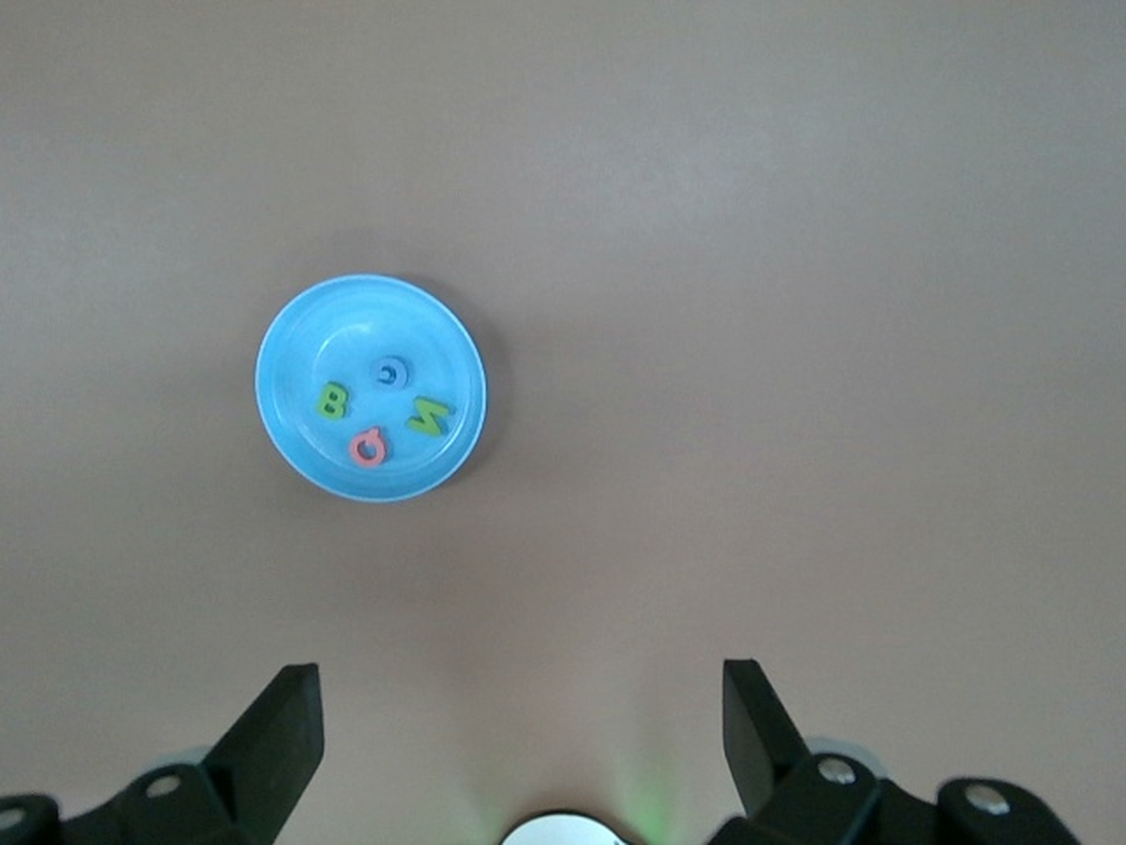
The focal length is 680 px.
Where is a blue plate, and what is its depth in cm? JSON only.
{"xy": [370, 379], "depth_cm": 60.0}
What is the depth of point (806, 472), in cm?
62.3
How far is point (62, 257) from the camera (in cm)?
58.0
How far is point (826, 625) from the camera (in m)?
0.663
